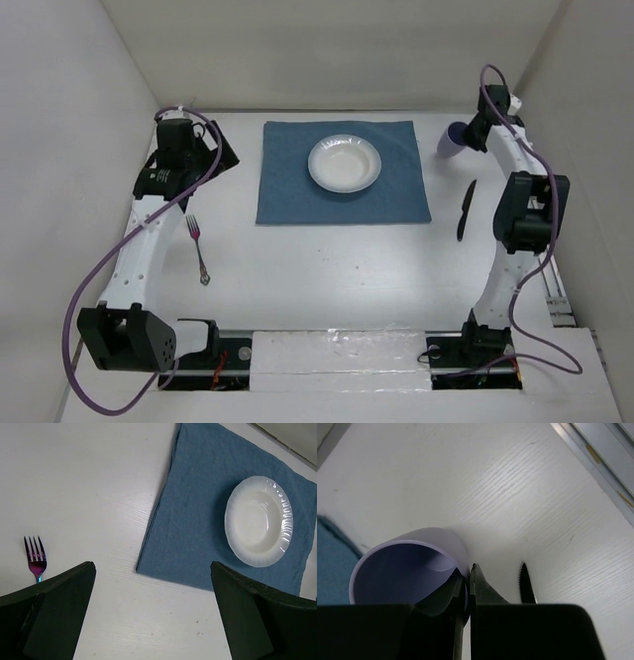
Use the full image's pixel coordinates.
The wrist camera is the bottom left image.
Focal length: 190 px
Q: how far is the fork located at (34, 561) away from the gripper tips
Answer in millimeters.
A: 258 millimeters
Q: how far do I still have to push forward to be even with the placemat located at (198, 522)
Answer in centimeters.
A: 22.0 centimeters
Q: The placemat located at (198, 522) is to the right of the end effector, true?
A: Yes
